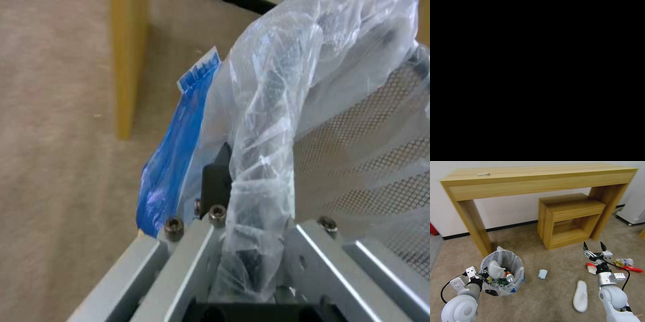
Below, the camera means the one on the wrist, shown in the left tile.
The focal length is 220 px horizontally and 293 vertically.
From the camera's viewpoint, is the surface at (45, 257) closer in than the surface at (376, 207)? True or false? false
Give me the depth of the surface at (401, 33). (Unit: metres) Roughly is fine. 0.14 meters
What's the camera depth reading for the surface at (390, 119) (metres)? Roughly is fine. 0.18 meters
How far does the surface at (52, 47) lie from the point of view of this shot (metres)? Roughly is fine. 0.56 meters
